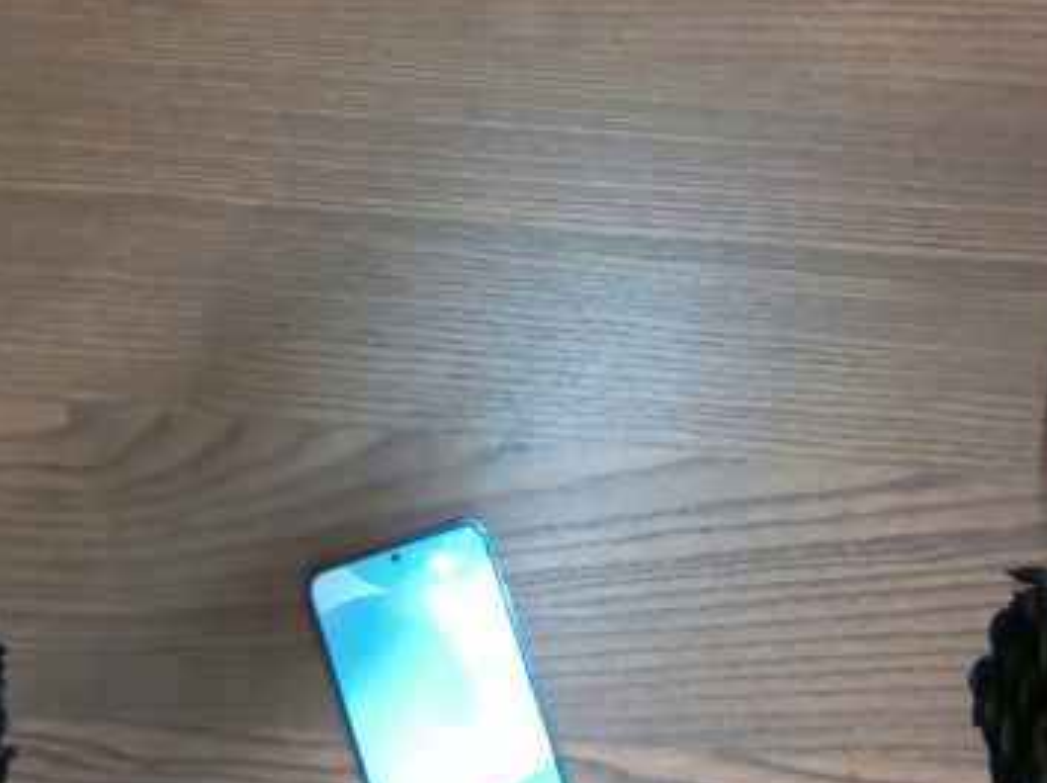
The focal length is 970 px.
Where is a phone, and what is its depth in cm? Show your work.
Position in the image: (413, 609)
Endpoints: (352, 734), (533, 677)
Apparent size = sqrt((533 - 352)**2 + (734 - 677)**2) = 190 px
Actual size ~ 7.5 cm
Depth = focal length * actual size / apparent size = 970 * 7.5 / 190 = 38.3 cm
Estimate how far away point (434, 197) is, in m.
0.42
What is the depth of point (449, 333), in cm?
40.8
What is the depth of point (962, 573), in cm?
41.3
